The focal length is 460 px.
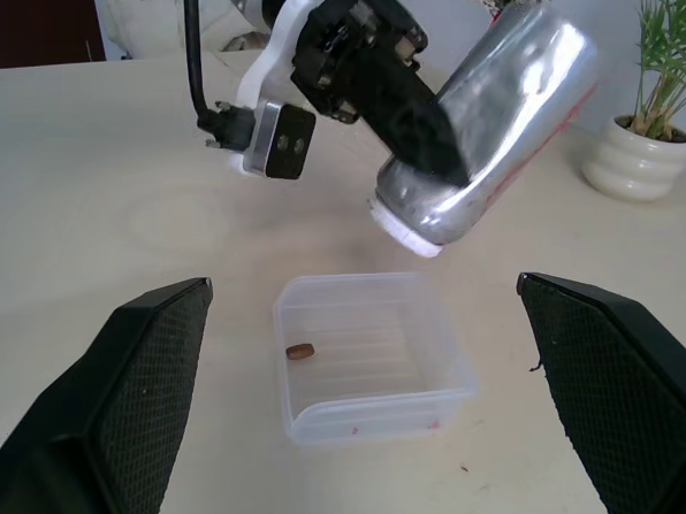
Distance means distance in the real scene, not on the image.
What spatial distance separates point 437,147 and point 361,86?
0.146 feet

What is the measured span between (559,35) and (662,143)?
40.5cm

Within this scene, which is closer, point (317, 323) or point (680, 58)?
point (317, 323)

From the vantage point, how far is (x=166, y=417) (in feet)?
0.246

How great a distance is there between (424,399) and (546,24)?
0.615ft

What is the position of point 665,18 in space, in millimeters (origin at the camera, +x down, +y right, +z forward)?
(-256, 346, 485)

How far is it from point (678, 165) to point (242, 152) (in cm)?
50.7

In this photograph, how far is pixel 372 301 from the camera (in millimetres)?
329

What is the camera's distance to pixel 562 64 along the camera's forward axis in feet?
0.611

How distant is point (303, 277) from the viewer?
30.3 cm

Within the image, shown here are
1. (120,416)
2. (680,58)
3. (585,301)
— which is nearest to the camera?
(120,416)

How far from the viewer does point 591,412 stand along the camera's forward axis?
0.078 m

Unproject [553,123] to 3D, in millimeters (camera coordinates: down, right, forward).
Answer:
(-58, 91, 196)

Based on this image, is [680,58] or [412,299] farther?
[680,58]

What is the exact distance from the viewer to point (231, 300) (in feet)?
1.086

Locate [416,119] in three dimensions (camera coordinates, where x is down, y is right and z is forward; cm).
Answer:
(-6.0, 3.2, 19.5)

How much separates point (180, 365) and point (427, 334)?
26.1cm

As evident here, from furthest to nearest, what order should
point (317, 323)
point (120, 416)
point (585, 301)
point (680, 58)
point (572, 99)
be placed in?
1. point (680, 58)
2. point (317, 323)
3. point (572, 99)
4. point (585, 301)
5. point (120, 416)

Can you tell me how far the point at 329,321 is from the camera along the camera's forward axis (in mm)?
326

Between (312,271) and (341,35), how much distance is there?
0.667ft

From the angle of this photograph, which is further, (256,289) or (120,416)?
(256,289)

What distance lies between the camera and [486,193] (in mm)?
207

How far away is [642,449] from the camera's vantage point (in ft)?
0.214
